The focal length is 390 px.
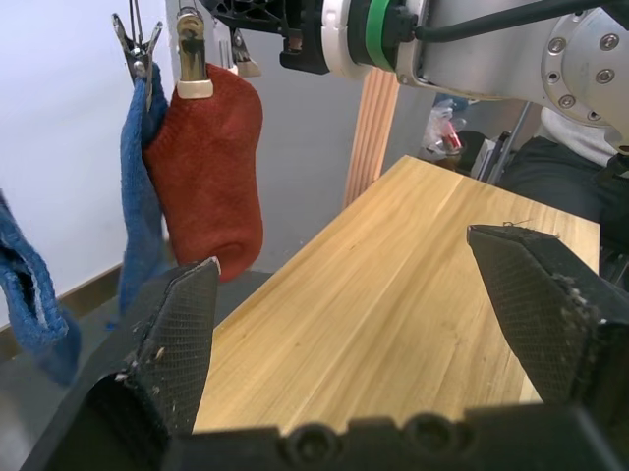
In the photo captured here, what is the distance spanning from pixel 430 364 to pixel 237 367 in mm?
147

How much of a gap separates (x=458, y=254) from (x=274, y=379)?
0.771ft

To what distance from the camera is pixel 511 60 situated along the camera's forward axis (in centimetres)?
17.2

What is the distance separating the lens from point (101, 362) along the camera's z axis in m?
0.06

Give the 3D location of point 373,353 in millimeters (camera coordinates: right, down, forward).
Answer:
(47, 93, 302)

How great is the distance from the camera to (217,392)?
0.26 meters

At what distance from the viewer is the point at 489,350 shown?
12.38 inches

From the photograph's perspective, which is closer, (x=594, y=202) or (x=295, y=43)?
(x=295, y=43)

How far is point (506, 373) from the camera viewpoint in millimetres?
299

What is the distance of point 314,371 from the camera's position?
0.29m

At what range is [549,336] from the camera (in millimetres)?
71

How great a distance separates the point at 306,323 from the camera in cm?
32.0

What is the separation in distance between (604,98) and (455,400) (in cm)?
21.2

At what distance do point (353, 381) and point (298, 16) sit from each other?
0.778ft

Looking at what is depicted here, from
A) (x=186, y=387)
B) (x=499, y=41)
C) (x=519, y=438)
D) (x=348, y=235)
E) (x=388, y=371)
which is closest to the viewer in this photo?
(x=519, y=438)

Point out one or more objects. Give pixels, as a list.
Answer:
- red sock [211,167]

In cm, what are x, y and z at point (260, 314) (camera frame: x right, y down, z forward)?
(-4.3, 6.6, 32.2)

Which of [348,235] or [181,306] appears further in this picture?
[348,235]
